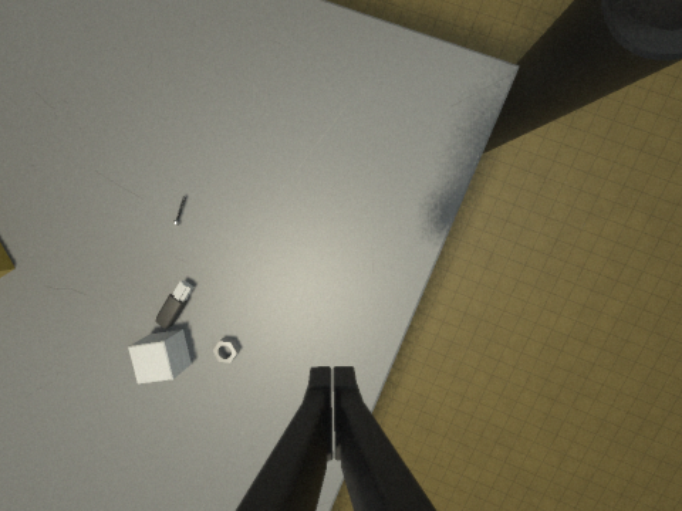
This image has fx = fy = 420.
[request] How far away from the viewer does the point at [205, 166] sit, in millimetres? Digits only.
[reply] 361
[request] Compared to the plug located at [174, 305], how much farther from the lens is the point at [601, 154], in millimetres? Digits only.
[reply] 684
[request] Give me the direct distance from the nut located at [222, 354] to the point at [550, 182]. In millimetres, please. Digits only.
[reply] 987
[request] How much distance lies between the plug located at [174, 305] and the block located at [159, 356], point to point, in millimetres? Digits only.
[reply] 45
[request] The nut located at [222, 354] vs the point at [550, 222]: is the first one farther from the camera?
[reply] No
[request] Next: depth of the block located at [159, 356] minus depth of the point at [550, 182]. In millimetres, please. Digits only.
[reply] -722
